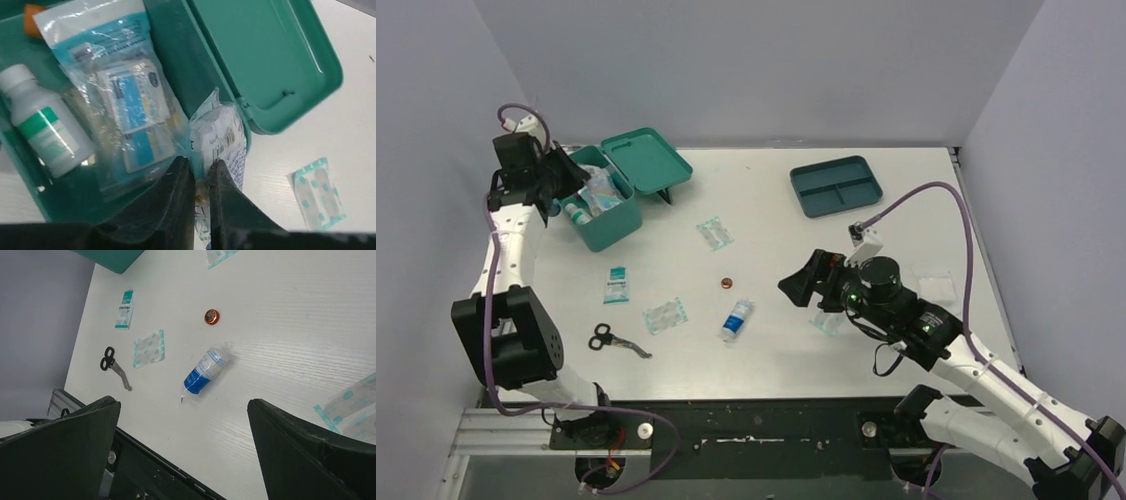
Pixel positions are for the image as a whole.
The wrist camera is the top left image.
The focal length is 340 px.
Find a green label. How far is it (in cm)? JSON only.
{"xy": [44, 131], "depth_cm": 27.8}
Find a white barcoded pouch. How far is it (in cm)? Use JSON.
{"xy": [218, 139], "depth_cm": 13.8}
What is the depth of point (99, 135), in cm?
29.7
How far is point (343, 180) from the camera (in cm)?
46.6
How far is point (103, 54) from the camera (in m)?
0.29
